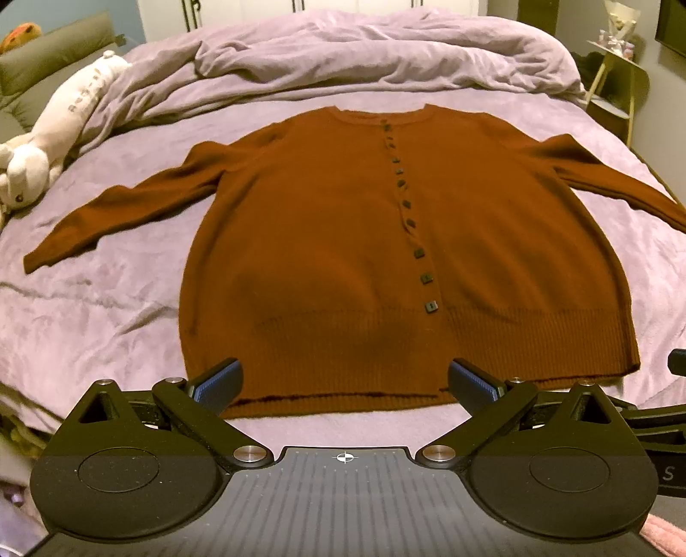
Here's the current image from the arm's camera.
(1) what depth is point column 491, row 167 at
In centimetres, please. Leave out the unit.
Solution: 38.6
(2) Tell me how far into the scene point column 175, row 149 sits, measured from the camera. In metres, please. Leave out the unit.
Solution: 0.527
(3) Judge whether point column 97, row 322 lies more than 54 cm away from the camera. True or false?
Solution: False.
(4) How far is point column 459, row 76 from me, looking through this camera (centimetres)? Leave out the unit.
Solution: 62.5
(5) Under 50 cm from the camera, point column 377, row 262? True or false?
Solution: True.
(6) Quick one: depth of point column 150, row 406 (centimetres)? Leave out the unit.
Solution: 7.7
